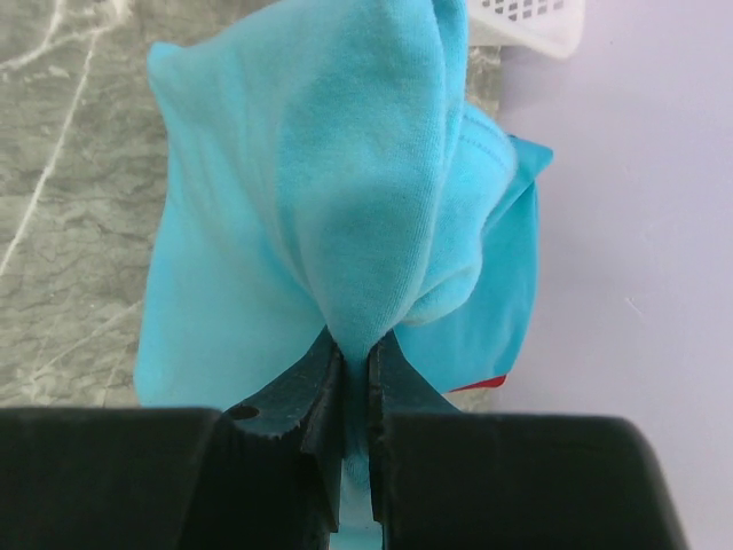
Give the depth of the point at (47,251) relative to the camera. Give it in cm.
Approximately 25.7 centimetres.

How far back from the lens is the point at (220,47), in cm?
Depth: 15.4 centimetres.

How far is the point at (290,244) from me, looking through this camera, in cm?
The camera is 12.6 centimetres from the point at (290,244).

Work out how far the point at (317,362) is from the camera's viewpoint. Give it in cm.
Close to 10.1 centimetres.

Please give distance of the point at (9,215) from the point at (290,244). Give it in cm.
They're about 21.6 centimetres apart.

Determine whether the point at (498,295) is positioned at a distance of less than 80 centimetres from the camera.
yes

